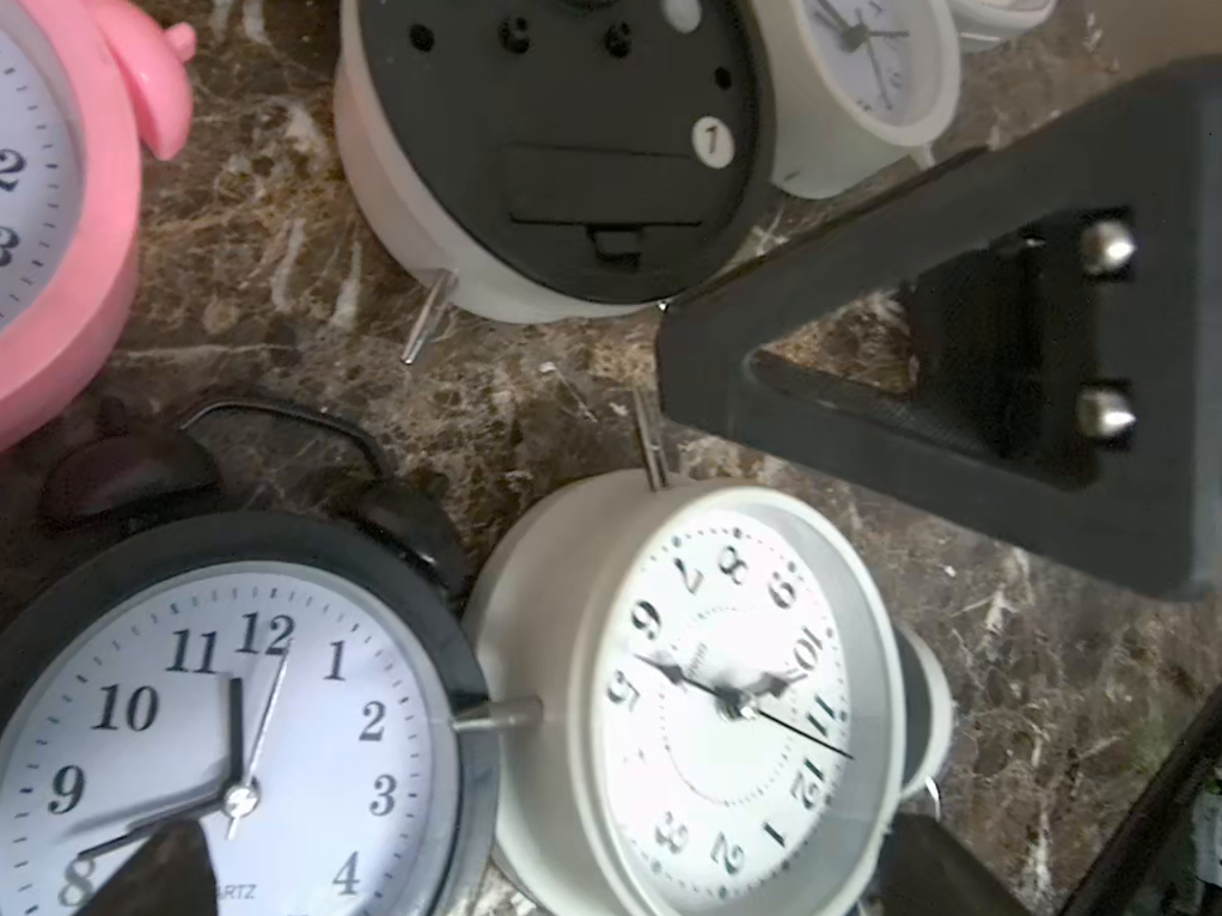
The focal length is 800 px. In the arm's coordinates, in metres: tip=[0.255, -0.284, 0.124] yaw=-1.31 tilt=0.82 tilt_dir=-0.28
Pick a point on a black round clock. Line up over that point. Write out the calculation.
Black round clock: pixel (214, 787)
Spot straight below the gripper: (347, 746)
Error right in the picture ~ -0.025 m
Error up in the picture ~ -0.006 m
Picture right, in the arm's axes = (cos(yaw), sin(yaw)) = (cos(-1.31), sin(-1.31)) = (0.258, -0.966)
Picture up, in the arm's axes = (-sin(yaw), cos(yaw)) = (0.966, 0.258)
Move = error right * picture right + error up * picture up = -0.025 * (0.258, -0.966) + (-0.006) * (0.966, 0.258) = (-0.012, 0.023) m
New position = tip + move = (0.255, -0.284) + (-0.012, 0.023) = (0.243, -0.261) m
Distance to move = sqrt((-0.012)**2 + 0.023**2) = 0.026 m
Lined up before the move (within 0.02 m)? 0.026 >= 0.02, so no
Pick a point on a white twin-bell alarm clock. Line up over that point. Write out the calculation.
White twin-bell alarm clock: pixel (726, 725)
Spot straight below the gripper: (347, 746)
Error right in the picture ~ 0.086 m
Error up in the picture ~ 0.000 m
Picture right, in the arm's axes = (cos(yaw), sin(yaw)) = (cos(-1.31), sin(-1.31)) = (0.258, -0.966)
Picture up, in the arm's axes = (-sin(yaw), cos(yaw)) = (0.966, 0.258)
Move = error right * picture right + error up * picture up = 0.086 * (0.258, -0.966) + 0.000 * (0.966, 0.258) = (0.022, -0.083) m
New position = tip + move = (0.255, -0.284) + (0.022, -0.083) = (0.277, -0.367) m
Distance to move = sqrt(0.022**2 + (-0.083)**2) = 0.086 m
Lined up before the move (within 0.02 m)? 0.086 >= 0.02, so no
